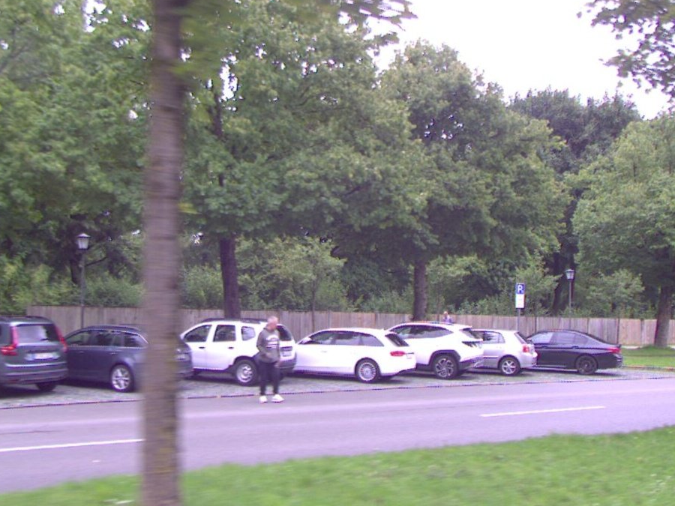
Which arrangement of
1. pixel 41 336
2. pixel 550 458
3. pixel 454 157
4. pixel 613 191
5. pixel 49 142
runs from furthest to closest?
pixel 613 191 > pixel 454 157 > pixel 49 142 > pixel 41 336 > pixel 550 458

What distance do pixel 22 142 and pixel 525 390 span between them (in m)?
12.5

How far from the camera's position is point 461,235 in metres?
28.6

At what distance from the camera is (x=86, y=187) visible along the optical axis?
2007cm

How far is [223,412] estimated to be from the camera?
11.8m

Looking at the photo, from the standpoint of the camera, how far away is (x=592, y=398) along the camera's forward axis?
1478cm

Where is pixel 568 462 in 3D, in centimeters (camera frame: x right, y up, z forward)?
(197, -173, 638)

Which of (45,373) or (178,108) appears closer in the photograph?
(178,108)

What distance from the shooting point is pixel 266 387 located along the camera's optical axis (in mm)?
15320

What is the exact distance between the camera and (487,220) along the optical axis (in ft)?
82.0

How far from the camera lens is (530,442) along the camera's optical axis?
290 inches

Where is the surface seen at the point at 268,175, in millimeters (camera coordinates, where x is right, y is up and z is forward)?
(-1894, 1991, 19933)

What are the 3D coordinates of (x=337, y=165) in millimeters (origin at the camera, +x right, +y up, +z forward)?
(-27, 2176, 19450)

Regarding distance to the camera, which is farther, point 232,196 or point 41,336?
point 232,196

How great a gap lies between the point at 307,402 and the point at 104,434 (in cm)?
532

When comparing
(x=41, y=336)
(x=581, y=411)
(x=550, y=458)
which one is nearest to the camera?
(x=550, y=458)

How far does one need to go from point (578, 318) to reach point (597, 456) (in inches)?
1848

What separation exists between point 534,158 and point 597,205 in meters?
11.8

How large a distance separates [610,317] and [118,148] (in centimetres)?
4165

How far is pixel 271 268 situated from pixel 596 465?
32.7 meters

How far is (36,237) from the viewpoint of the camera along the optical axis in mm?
31609

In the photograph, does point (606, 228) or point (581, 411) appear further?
point (606, 228)

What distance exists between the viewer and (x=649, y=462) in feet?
20.9
